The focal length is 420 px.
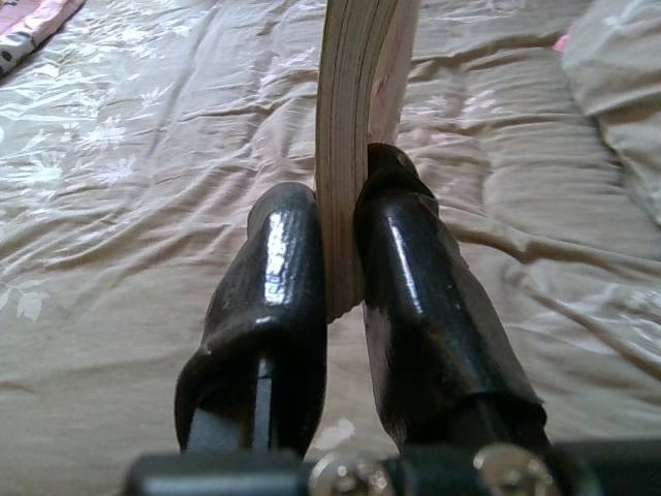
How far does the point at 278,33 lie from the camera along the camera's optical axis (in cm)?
74.6

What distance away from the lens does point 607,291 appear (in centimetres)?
33.7

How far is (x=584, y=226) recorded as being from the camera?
38.9cm

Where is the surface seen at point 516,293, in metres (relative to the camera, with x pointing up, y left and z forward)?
(-0.045, -0.168, 0.357)

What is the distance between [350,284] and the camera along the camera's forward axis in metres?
0.08

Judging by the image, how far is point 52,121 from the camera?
679 mm

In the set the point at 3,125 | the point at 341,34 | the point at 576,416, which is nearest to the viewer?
the point at 341,34

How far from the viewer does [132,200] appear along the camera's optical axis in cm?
51.9

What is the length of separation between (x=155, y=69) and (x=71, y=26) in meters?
0.36

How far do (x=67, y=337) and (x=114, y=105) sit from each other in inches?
17.22

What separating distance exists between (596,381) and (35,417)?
1.511 ft

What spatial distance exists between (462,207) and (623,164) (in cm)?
17.1

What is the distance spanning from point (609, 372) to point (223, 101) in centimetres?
59.2

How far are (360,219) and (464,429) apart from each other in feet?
0.13

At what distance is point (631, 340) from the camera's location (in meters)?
0.31

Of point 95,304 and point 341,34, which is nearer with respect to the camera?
point 341,34

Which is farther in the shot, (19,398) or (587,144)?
(587,144)

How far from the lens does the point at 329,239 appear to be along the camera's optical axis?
7.5 cm

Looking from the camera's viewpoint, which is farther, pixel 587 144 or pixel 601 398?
pixel 587 144

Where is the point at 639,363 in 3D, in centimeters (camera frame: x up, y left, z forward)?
(-8.9, -23.3, 29.9)

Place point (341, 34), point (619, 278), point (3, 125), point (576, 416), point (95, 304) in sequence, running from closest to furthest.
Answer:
point (341, 34), point (576, 416), point (619, 278), point (95, 304), point (3, 125)

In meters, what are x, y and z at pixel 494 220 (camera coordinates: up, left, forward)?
(0.023, -0.171, 0.414)

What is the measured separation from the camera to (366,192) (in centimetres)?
7.4
